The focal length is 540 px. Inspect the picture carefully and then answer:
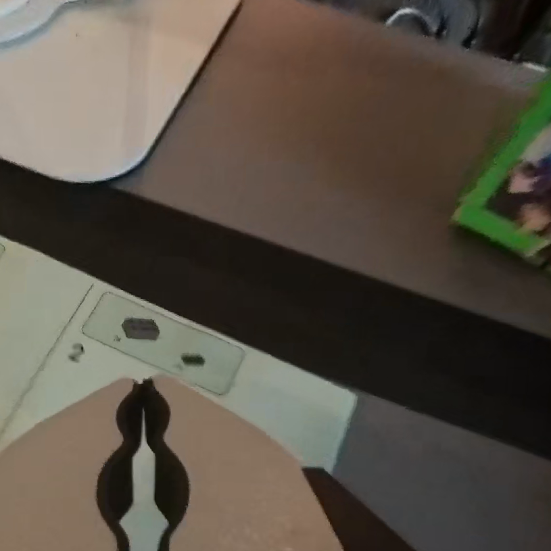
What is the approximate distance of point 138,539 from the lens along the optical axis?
0.143m

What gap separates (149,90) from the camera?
25.6 centimetres

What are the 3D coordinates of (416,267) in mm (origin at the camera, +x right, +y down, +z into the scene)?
(50, 2, 233)

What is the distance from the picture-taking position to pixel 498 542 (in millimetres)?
173

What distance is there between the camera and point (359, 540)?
0.260ft

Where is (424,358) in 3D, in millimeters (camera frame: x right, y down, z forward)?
(50, 33, 209)

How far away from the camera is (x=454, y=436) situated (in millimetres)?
192

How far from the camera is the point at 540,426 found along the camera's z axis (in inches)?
7.97

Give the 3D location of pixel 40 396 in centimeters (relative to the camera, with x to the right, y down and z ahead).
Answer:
(-7.5, 3.9, 16.2)

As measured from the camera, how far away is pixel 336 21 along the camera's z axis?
1.031 feet

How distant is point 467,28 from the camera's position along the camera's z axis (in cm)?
146.9

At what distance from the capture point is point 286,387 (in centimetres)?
18.6
